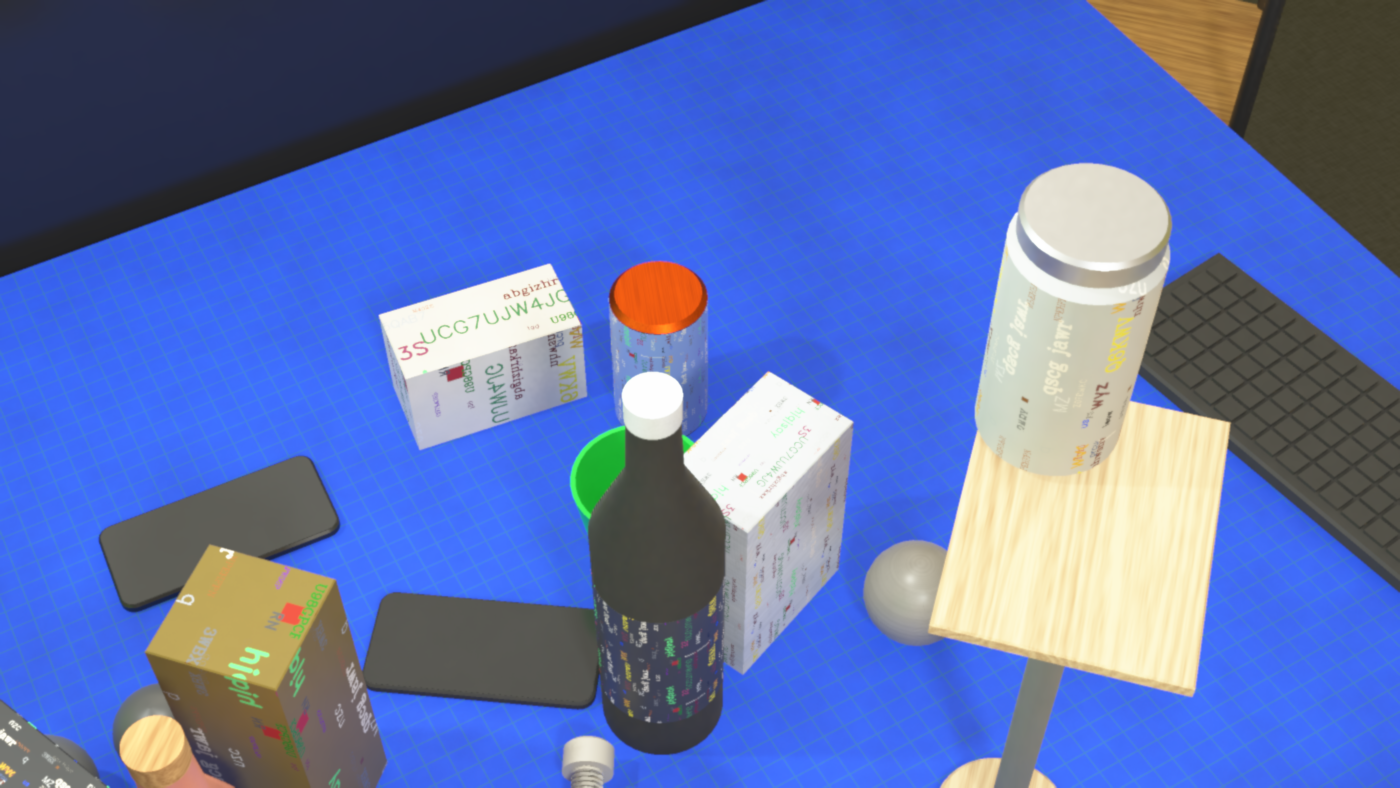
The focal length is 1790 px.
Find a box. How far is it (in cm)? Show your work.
Location: (267, 677)
Opposite edges: (167, 701), (355, 648)
Size in the image = sqrt((355 - 167)^2 + (701 - 648)^2) = 195 px
True size: about 10.2 cm
Distance = focal length * true size / size in the image = 1790 * 10.2 / 195 = 93.6 cm
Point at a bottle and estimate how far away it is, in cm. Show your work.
Location: (658, 582)
Opposite edges: (590, 563), (724, 563)
Size in the image = 724 - 590 = 134 px
True size: about 7.3 cm
Distance = focal length * true size / size in the image = 1790 * 7.3 / 134 = 97.5 cm
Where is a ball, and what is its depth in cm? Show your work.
Location: (905, 591)
Opposite edges: (903, 643), (906, 541)
Size in the image = sqrt((906 - 903)^2 + (643 - 541)^2) = 102 px
True size: about 6.3 cm
Distance = focal length * true size / size in the image = 1790 * 6.3 / 102 = 110.6 cm
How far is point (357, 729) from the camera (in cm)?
102.9
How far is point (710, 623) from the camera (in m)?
1.011
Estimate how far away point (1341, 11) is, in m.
2.757
